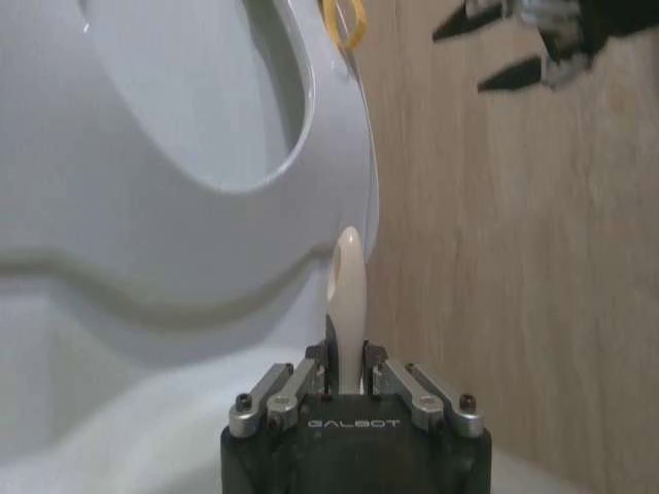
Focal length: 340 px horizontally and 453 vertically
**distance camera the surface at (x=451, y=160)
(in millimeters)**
Somewhere near 653 millimeters.

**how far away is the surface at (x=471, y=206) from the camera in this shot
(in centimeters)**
About 62.7 centimeters.

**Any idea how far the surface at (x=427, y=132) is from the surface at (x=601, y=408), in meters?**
About 0.459 meters.

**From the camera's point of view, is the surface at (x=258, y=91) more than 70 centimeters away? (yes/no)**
no

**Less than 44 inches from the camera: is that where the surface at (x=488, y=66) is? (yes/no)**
yes

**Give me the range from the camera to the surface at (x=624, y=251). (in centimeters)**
That's 47.4 centimeters.

